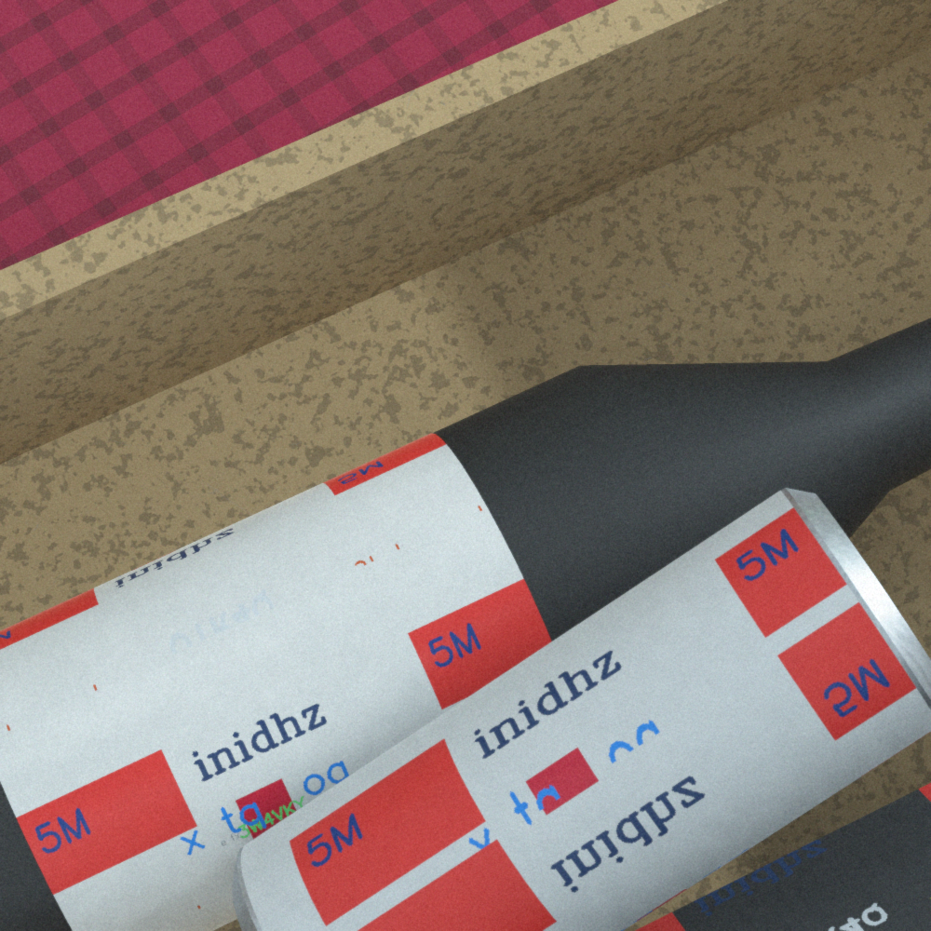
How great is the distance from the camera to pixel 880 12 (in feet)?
1.817

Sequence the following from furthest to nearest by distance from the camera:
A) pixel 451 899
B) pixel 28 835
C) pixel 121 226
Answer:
pixel 121 226 > pixel 28 835 > pixel 451 899

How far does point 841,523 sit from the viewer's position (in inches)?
19.46

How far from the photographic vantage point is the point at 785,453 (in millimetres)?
484

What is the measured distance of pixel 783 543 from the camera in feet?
1.378

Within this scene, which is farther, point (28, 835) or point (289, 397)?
point (289, 397)

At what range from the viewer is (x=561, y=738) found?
0.419m

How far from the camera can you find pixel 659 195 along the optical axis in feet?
1.884

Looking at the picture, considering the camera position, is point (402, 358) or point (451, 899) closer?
point (451, 899)

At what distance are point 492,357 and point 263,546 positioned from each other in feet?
0.355

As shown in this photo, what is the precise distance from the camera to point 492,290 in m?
0.566

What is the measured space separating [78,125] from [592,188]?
0.132 m

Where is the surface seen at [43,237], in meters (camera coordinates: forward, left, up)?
(0.576, 0.105, 0.057)

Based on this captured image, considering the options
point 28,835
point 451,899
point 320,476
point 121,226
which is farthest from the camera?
point 320,476

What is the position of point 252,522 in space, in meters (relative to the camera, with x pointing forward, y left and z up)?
(0.485, 0.045, -0.012)

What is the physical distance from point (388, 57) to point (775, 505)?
21.2 cm

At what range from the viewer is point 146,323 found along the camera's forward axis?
52.1 centimetres

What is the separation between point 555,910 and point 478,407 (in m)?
0.166

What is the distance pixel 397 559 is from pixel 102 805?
2.97 inches

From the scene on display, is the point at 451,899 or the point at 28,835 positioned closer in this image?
the point at 451,899

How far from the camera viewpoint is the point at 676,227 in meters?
0.571

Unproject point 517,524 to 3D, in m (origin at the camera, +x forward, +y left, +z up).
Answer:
(0.467, -0.010, -0.012)

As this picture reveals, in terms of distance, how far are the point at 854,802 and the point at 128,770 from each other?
0.560 ft
